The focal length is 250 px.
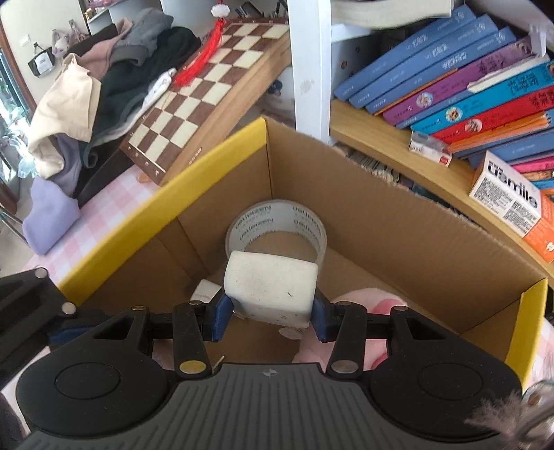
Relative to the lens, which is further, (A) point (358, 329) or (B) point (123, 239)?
(B) point (123, 239)

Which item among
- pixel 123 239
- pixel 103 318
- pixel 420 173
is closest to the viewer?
pixel 103 318

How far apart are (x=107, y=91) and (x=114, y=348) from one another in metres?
0.414

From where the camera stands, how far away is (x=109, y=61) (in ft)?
1.002

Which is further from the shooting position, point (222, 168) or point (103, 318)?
point (222, 168)

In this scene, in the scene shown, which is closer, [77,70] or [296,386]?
[296,386]

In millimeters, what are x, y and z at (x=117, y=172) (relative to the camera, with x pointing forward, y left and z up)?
(354, 237, 92)

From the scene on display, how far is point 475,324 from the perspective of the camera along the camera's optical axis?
5.84 inches

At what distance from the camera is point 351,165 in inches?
6.23

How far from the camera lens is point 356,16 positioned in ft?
0.600

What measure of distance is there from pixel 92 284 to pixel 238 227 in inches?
5.13

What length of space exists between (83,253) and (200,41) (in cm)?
44.8

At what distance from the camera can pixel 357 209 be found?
6.99 inches

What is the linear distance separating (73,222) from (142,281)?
233 millimetres

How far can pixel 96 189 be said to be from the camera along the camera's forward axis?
339mm

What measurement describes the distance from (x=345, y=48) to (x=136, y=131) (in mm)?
306

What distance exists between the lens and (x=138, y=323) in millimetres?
75

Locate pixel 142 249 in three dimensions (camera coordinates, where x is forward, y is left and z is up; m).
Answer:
(0.157, 0.083, -0.013)

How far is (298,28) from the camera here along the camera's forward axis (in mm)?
202

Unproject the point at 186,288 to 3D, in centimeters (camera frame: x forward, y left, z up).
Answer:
(21.8, 7.2, -5.2)

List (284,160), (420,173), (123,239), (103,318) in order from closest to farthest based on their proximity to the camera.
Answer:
1. (103,318)
2. (123,239)
3. (284,160)
4. (420,173)

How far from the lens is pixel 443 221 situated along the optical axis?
130 millimetres

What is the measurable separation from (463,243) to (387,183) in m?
0.062
